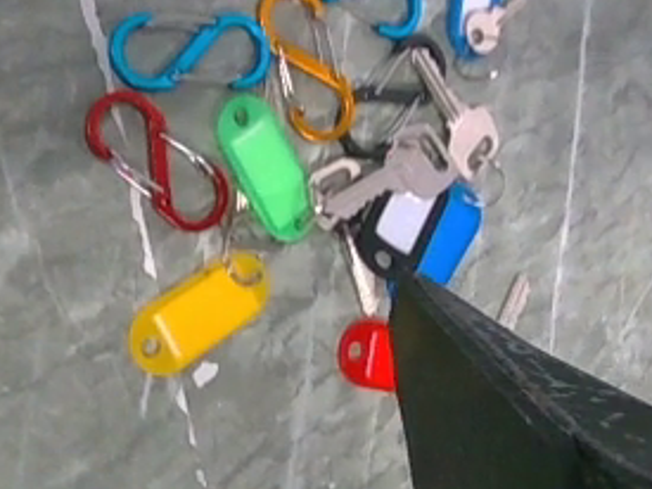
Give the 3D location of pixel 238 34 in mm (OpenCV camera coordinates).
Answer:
(-27, -65, 285)

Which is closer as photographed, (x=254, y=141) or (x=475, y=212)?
(x=254, y=141)

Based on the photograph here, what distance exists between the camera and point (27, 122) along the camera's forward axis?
0.824 ft

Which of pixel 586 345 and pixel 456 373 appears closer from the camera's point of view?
pixel 456 373

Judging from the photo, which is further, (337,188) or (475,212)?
(475,212)

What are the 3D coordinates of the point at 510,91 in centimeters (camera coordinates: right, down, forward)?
(6.6, -5.6, 34.4)

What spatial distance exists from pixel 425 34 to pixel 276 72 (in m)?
0.058

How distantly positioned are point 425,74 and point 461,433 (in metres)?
0.211

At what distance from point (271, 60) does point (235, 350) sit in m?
0.091

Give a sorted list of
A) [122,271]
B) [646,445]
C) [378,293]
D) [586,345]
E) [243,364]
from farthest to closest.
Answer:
[586,345] → [378,293] → [243,364] → [122,271] → [646,445]

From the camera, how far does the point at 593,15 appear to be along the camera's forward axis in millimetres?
365

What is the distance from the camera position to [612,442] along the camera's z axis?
0.086 metres

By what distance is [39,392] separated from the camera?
25.7 centimetres

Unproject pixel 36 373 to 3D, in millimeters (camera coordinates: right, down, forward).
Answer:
(-81, 36, 256)

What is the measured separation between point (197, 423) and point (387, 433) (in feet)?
0.230

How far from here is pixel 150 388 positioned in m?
0.275

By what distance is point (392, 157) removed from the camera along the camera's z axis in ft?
1.025

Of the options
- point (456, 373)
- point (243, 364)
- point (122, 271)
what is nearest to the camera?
point (456, 373)

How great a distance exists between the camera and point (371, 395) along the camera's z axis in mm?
316

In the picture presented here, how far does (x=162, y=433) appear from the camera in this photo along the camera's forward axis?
0.277 metres

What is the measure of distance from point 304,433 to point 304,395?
1.2cm

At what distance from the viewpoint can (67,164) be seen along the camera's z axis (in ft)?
0.847

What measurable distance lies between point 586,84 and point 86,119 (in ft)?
0.651
